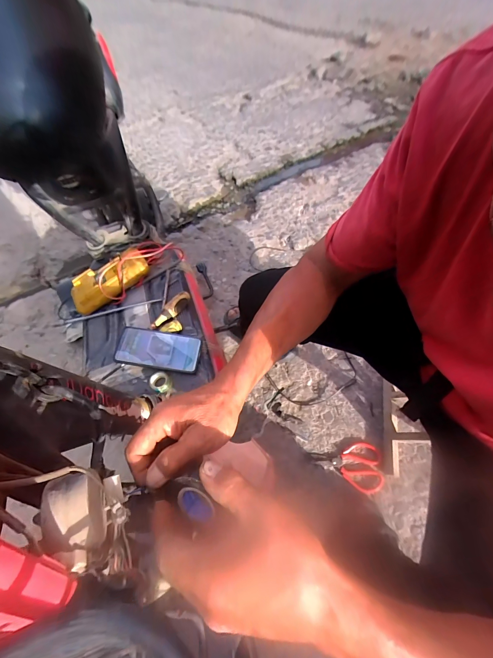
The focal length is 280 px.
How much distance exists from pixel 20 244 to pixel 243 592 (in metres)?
1.90

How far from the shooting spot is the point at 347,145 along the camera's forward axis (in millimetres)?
1646

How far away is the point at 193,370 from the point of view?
559 millimetres

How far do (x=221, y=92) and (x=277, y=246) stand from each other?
172.4 cm

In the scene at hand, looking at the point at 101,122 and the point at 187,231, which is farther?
the point at 187,231

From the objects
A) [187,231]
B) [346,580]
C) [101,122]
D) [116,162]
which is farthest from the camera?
[187,231]

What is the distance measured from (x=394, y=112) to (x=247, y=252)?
142.2 centimetres

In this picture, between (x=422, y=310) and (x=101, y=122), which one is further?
(x=101, y=122)

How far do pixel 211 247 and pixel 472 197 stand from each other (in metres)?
1.14

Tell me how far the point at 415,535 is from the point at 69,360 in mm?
1230

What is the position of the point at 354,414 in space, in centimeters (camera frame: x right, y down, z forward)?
(31.6, 25.0, 82.9)

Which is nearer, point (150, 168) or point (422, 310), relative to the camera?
point (422, 310)

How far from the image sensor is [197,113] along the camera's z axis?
83.42 inches

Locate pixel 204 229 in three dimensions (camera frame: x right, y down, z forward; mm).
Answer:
(-205, -487, 1390)

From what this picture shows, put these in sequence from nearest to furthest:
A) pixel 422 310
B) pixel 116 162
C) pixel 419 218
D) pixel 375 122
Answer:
pixel 419 218 → pixel 422 310 → pixel 116 162 → pixel 375 122

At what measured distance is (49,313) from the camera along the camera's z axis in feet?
4.10

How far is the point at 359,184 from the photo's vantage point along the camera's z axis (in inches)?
54.05

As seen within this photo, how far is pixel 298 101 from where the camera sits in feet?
6.15

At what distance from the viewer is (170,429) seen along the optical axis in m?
0.28

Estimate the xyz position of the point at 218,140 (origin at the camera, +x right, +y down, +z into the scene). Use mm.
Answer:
(-182, -1222, 1844)

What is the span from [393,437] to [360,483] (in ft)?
0.50

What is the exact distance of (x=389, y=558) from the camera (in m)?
0.43

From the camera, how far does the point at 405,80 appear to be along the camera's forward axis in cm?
188.8
